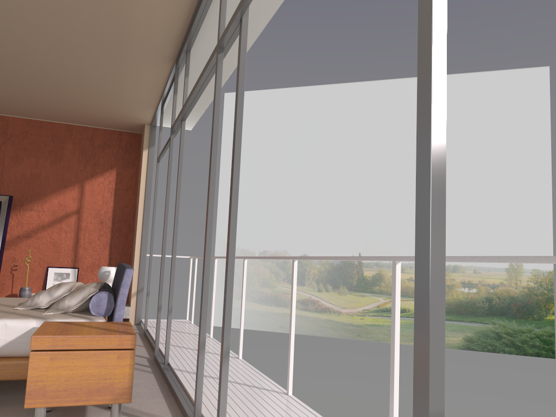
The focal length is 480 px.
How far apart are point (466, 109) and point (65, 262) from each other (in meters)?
19.9

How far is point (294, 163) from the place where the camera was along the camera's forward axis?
24.9 metres

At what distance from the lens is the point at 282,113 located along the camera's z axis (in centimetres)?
2550

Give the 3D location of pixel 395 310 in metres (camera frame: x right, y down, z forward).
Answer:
(0.57, 0.50, 2.34)

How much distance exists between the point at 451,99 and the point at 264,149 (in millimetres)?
9582

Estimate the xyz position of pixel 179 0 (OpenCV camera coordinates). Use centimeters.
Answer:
(-82, -173, 400)

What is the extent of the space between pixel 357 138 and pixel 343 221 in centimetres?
420

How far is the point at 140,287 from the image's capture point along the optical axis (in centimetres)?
744

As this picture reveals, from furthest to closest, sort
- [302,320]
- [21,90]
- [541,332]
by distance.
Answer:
[302,320] > [541,332] > [21,90]

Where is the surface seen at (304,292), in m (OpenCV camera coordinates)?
(1.31, 4.19, 23.88)

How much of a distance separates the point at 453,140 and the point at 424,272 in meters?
23.1

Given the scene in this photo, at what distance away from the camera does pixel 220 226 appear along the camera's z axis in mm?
25875

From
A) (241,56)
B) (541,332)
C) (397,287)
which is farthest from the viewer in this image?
(541,332)

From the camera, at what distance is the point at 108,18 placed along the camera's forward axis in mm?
4353

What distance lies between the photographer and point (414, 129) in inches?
909

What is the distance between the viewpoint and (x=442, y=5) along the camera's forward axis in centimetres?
99

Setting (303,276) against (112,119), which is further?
(303,276)

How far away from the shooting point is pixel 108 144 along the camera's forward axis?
8.06 meters

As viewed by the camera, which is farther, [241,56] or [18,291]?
[18,291]

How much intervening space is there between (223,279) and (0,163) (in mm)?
18535

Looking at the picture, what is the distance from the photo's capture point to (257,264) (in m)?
24.9

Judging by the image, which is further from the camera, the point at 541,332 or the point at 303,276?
the point at 303,276

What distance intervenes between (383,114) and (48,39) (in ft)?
67.1
